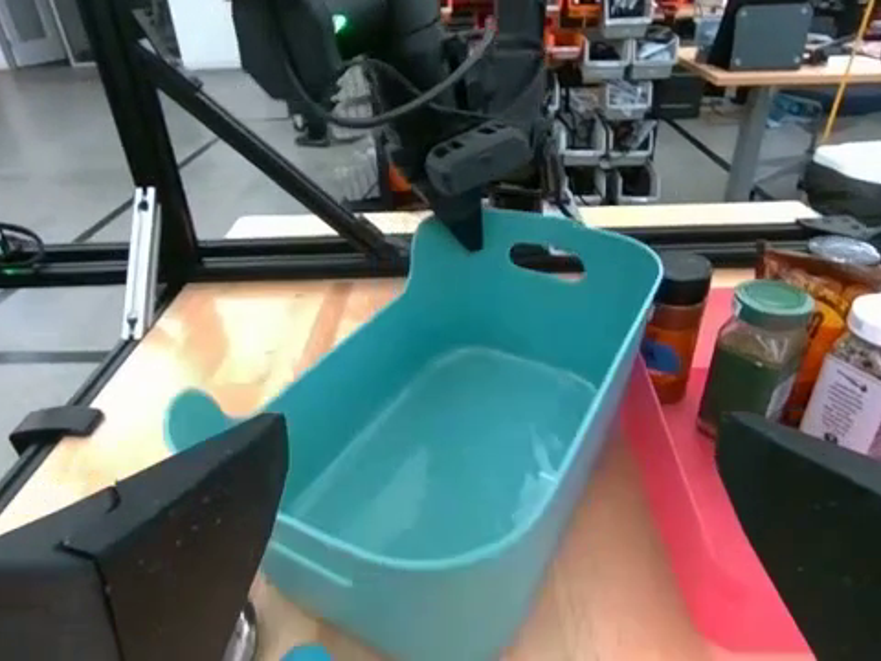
Prompt: Would the pink tray at [740, 616] mostly fit inside a crop of the image's right half?
Response: yes

Prompt: Would the horizontal pixel coordinate of the centre be smaller than that of the pink tray at [740, 616]?
Response: yes

